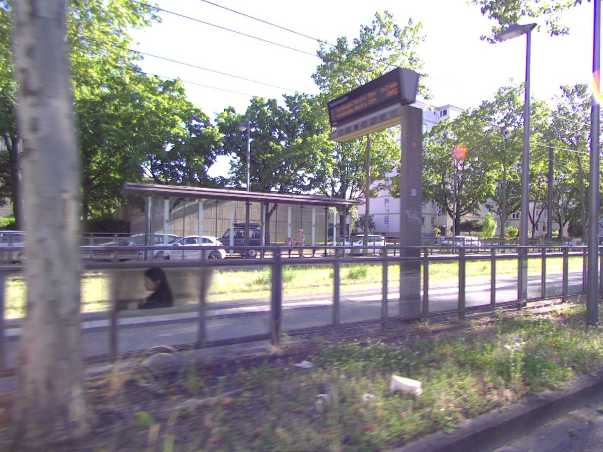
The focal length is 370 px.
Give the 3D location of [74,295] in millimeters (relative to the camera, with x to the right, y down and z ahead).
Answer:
(-4364, 1281, 7122)

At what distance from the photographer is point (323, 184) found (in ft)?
124

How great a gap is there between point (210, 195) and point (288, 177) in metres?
15.3

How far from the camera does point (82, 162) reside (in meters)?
30.2

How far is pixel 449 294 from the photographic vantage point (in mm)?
6447

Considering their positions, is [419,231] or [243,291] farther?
[243,291]

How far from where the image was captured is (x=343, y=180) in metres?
40.9

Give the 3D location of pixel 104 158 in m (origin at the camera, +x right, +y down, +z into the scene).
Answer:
(-16.39, -5.42, 31.00)

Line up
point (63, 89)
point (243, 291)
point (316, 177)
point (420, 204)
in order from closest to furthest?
point (63, 89)
point (420, 204)
point (243, 291)
point (316, 177)

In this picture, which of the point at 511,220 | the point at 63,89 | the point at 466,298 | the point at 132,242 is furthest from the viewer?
the point at 511,220

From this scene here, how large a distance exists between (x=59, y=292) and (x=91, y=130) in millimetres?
21429

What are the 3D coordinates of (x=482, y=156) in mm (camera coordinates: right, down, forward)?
(12279, -4550, 25104)

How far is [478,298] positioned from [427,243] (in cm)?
226

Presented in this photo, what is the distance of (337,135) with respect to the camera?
6163 mm

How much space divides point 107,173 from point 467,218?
4650 cm

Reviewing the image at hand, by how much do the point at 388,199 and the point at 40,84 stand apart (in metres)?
59.3

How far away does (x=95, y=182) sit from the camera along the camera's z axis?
31.8 m

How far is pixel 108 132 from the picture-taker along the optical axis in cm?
2425

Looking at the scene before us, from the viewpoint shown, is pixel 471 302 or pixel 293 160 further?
pixel 293 160

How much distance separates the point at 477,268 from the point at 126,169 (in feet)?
85.9

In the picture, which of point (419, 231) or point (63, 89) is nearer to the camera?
point (63, 89)

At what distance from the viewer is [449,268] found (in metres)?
13.1

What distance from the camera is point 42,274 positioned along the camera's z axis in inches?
370
